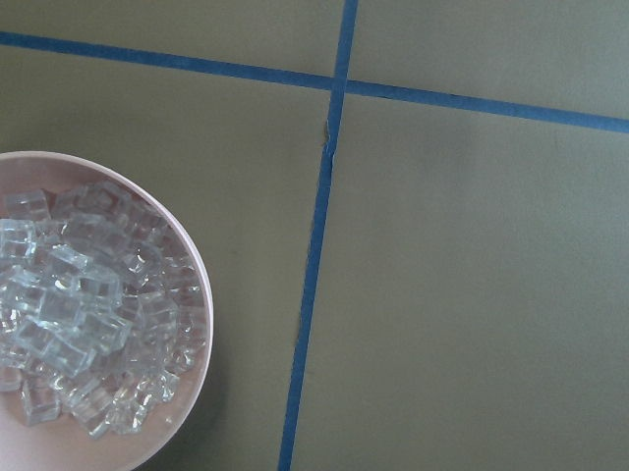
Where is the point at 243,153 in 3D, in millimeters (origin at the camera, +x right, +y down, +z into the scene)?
(-56, -63, 352)

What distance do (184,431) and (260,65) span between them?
0.297 meters

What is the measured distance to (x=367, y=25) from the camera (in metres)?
0.346

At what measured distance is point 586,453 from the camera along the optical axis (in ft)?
1.207

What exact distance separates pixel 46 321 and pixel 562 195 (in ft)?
1.264

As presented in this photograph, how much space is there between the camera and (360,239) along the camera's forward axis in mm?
357

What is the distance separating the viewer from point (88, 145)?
352 millimetres

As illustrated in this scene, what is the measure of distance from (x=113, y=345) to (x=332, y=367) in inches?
6.43

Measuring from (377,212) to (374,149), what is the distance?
0.160ft

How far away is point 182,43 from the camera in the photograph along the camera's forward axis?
34.7 cm

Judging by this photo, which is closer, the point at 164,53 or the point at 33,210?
the point at 33,210

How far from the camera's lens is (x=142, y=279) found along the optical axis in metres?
0.302

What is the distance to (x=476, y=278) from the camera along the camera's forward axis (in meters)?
0.359

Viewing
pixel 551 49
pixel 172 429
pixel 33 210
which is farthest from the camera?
pixel 551 49

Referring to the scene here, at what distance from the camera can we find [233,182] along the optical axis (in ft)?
1.160

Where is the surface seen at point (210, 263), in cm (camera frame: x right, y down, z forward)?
(-8.3, 2.3, 35.8)

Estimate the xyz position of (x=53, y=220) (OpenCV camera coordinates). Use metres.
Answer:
(-0.177, -0.009, 0.307)

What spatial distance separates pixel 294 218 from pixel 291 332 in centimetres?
9.1

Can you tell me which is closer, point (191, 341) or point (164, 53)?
point (191, 341)

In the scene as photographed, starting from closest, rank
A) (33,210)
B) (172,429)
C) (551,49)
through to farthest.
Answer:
(172,429)
(33,210)
(551,49)

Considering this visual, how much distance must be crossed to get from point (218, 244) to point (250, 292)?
0.045m

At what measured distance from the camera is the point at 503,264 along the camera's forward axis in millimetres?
358
